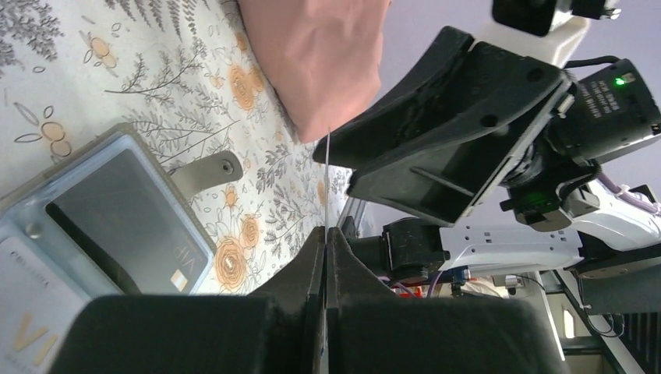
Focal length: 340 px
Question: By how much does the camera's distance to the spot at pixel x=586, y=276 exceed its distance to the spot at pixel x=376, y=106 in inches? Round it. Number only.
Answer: 11

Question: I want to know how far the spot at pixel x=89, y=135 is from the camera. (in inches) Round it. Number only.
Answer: 7

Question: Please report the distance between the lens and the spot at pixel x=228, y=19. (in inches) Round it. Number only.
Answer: 13

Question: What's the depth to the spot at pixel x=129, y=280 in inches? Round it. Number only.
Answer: 6

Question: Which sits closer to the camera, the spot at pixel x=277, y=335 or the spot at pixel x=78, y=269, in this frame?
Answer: spot at pixel x=277, y=335

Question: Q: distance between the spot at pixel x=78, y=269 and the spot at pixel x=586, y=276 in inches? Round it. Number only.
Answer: 23

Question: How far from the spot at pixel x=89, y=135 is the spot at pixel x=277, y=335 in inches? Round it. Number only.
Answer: 7

